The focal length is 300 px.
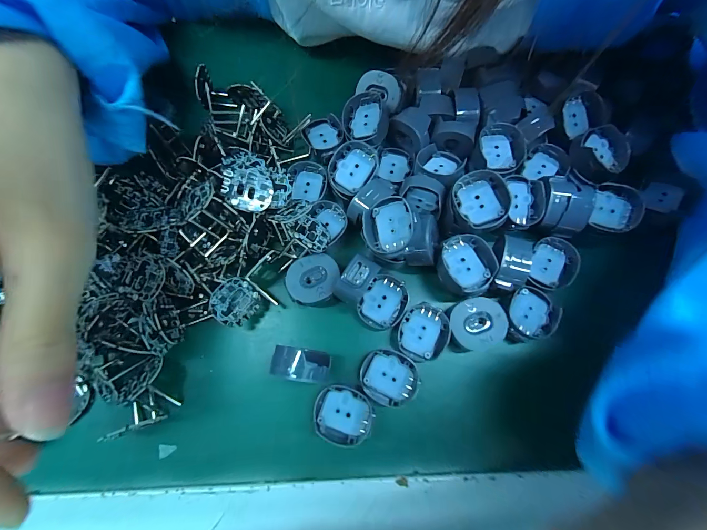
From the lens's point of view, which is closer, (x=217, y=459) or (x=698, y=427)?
(x=698, y=427)

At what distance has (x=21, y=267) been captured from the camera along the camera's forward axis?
0.291 ft

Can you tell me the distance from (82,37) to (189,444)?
0.595 ft

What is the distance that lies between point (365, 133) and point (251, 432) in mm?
177

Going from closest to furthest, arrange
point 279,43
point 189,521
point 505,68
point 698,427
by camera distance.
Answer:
point 698,427 < point 189,521 < point 505,68 < point 279,43

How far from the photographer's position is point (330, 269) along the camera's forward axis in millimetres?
158

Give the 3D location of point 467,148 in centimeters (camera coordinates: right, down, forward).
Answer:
(6.5, -6.7, 17.2)

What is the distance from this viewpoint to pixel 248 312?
153mm

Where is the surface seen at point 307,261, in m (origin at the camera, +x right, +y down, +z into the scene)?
(-0.024, -0.002, 0.159)

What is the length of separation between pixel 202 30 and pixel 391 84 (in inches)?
6.25

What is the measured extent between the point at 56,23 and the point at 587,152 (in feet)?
0.799

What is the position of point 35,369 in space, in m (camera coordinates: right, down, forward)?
(-0.093, 0.031, 0.088)

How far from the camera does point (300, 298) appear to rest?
6.06 inches

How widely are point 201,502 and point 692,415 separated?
0.185 m

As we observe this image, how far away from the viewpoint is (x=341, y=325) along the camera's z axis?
16.8 cm

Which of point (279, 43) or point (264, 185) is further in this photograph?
point (279, 43)

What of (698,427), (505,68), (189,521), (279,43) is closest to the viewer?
(698,427)

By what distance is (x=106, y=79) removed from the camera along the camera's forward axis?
12.8 cm

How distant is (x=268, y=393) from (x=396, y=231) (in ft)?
0.367

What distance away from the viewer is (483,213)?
5.82 inches

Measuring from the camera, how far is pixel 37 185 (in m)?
0.093

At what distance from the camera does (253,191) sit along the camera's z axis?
152 millimetres
